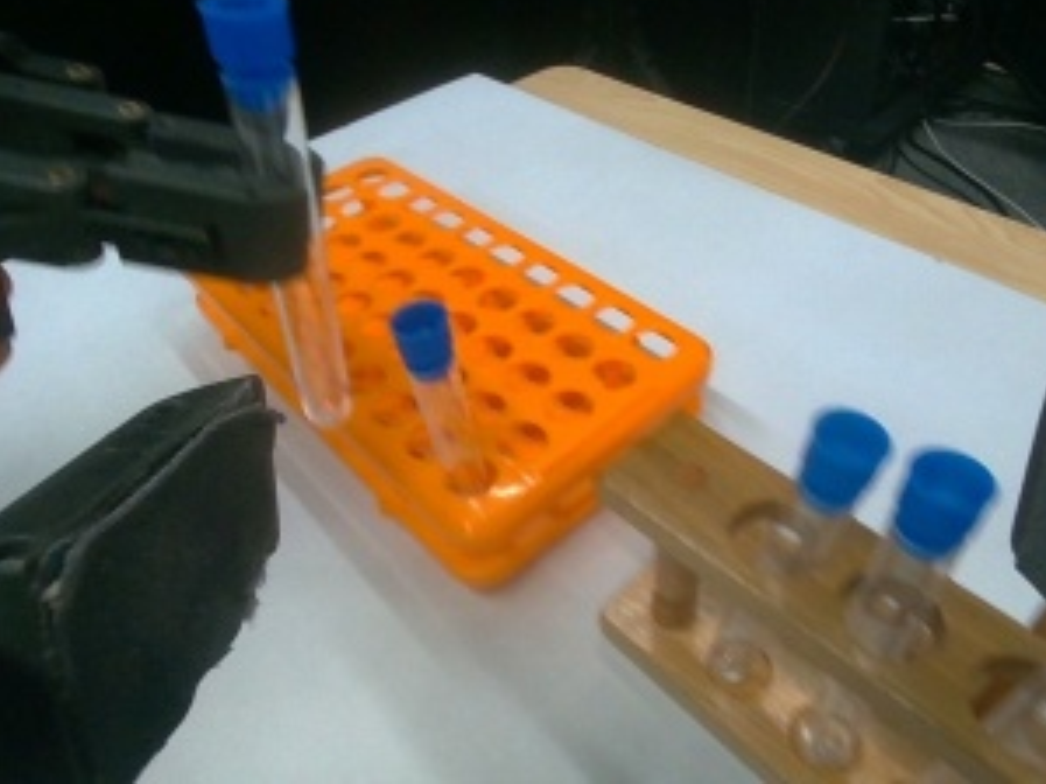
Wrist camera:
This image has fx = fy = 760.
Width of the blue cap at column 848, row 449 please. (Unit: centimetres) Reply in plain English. The span of the blue cap at column 848, row 449 from edge to edge is 1.4cm.
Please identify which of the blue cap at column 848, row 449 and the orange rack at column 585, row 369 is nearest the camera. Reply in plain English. Of the blue cap at column 848, row 449 and the orange rack at column 585, row 369, the lower depth value goes to the blue cap.
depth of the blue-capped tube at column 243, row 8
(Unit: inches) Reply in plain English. Seen from the camera, the blue-capped tube at column 243, row 8 lies at a depth of 5.7in.
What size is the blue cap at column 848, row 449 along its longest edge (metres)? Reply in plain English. In real life, the blue cap at column 848, row 449 is about 0.023m long.
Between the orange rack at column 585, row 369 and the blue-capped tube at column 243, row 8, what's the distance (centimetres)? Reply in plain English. The segment joining the orange rack at column 585, row 369 and the blue-capped tube at column 243, row 8 has a length of 17.3cm.
